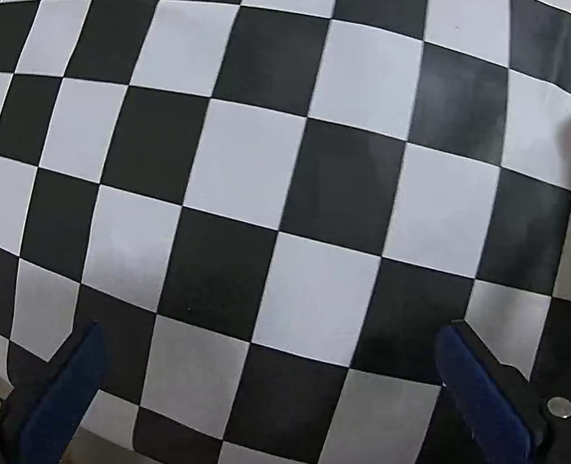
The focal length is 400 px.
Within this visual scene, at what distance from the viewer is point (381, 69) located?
0.17m

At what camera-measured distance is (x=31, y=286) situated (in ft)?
0.61

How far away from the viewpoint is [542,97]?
155mm

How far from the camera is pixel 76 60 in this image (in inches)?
7.19

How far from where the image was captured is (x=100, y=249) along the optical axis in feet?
0.59

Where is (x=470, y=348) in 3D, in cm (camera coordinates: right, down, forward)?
(4.8, 3.0, 9.2)

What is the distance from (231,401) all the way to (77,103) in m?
0.17

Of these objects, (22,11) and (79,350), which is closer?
(79,350)

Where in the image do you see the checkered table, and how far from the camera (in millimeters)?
(242,130), 173 millimeters

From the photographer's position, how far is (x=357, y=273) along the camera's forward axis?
6.60 inches

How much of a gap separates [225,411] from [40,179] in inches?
6.07

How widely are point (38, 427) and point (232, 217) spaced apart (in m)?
0.12

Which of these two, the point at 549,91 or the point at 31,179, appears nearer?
the point at 549,91

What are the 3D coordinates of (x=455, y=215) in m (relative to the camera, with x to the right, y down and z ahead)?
(0.074, -0.006, 0.162)

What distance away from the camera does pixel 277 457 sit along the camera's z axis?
0.568 feet

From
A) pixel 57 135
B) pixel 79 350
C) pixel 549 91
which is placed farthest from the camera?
pixel 57 135

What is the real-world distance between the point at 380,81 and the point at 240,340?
0.13 metres

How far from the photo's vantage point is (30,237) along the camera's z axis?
0.19m
